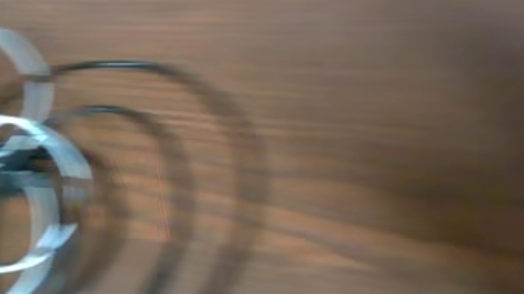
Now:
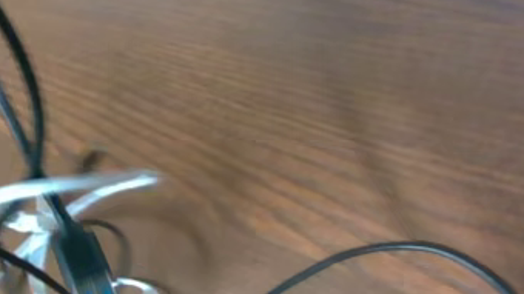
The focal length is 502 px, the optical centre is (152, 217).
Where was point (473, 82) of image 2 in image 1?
[258, 46]
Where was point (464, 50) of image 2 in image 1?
[243, 19]
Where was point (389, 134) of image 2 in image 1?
[199, 108]
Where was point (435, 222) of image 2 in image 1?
[259, 180]
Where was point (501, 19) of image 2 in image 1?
out of view
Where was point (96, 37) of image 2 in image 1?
out of view
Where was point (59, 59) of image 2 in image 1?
out of view
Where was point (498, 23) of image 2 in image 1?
out of view
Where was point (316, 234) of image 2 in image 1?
[158, 219]
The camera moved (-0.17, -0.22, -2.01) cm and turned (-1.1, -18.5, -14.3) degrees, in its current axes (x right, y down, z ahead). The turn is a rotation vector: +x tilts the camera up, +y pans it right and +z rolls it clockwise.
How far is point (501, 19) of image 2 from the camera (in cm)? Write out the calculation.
Same point in image 1: out of view, so can't triangulate
Estimated depth ≈ 31.9 cm
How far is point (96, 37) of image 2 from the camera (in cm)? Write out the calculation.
Same point in image 1: out of view, so can't triangulate
Estimated depth ≈ 49.3 cm
